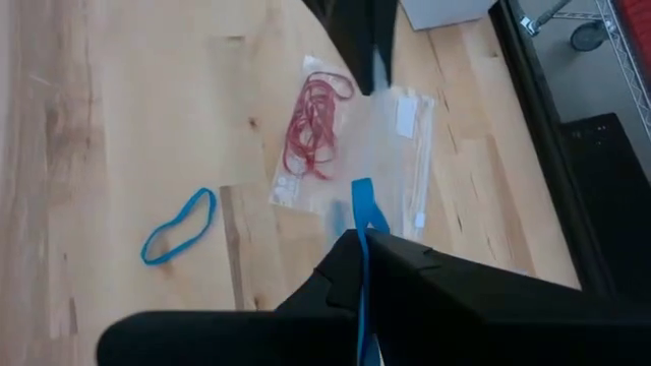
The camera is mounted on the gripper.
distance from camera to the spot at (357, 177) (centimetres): 33
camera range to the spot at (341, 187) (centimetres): 32
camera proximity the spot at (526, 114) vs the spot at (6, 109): spot at (6, 109)
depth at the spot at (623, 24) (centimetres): 101
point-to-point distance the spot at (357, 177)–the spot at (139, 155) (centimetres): 20
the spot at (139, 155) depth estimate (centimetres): 29
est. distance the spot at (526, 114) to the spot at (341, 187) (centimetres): 25
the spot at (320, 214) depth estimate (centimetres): 31
